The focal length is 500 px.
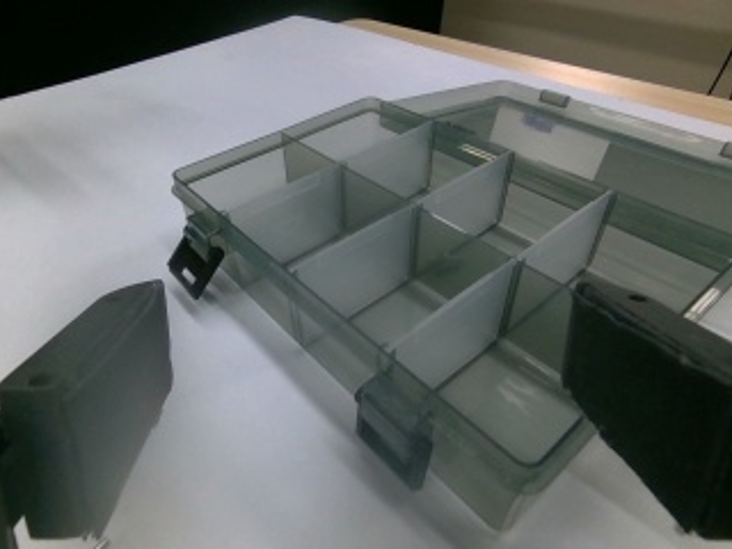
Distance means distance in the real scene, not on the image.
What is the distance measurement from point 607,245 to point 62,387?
22.1 centimetres

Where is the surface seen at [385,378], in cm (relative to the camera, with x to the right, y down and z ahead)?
(0.5, 3.0, 14.3)

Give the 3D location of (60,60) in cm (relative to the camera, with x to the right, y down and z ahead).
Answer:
(-45.3, -31.8, 69.7)

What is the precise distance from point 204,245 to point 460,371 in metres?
0.12

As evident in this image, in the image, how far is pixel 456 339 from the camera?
6.86 inches

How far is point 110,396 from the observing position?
6.9 cm

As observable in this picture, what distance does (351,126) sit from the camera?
0.28 m

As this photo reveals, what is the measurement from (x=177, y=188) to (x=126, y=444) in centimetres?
17.2

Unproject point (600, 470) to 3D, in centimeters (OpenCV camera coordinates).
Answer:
(7.3, 6.1, 16.2)

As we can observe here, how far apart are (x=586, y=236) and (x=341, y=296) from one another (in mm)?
103

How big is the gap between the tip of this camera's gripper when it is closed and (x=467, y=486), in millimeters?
67

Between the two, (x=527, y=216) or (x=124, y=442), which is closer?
(x=124, y=442)

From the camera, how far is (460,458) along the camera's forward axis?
134mm

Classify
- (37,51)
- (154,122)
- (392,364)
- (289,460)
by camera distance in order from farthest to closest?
(37,51), (154,122), (289,460), (392,364)

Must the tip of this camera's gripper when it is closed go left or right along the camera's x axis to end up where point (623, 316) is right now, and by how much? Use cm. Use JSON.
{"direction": "right", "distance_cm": 4.1}

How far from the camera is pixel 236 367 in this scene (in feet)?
0.63

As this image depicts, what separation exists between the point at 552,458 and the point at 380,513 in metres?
0.06

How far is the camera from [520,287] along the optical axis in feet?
0.59

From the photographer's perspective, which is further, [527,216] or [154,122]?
[154,122]

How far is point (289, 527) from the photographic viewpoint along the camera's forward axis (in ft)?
0.48

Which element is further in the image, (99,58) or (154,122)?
(99,58)

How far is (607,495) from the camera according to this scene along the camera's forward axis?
0.16 metres

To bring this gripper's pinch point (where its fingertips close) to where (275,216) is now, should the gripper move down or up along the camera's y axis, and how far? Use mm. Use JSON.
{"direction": "up", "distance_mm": 32}

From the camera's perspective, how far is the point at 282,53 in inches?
18.95

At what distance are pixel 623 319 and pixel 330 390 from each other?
4.76 inches

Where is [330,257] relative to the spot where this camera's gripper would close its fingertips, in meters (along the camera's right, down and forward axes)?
(-0.012, -0.013, 0.070)

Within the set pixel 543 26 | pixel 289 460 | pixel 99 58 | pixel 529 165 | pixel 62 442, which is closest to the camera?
pixel 62 442
